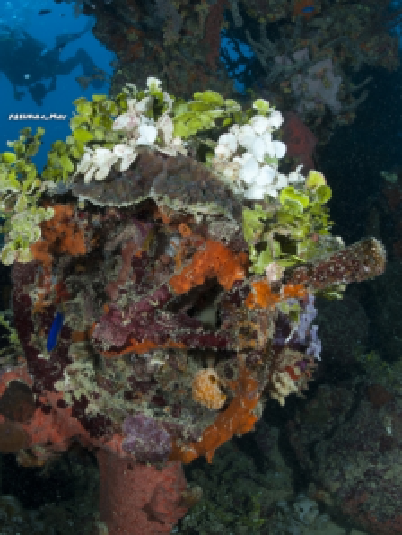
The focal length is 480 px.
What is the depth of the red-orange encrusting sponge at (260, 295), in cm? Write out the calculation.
Opposite edges: (245, 299), (279, 299)
Physical span ~ 18.8 cm
Span in pixels = 279 - 245 = 34 px
Distance from the camera = focal length * physical span / span in pixels = 480 * 18.8 / 34 = 265.4 cm
